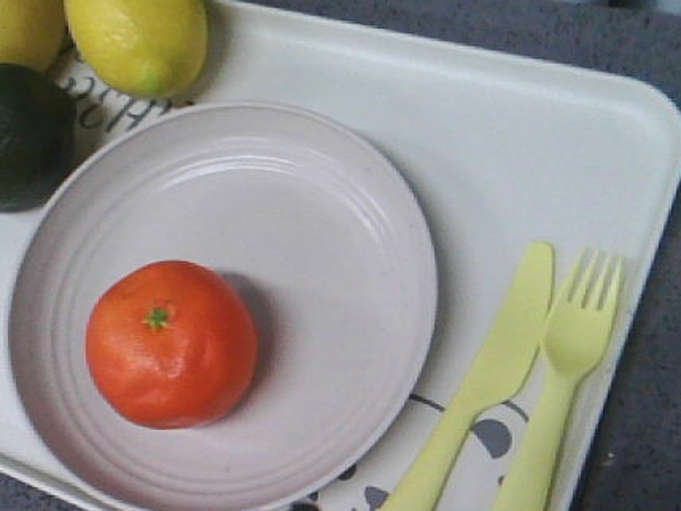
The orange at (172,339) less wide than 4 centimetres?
No
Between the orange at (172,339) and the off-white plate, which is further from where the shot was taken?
The off-white plate
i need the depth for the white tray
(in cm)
36.4 centimetres
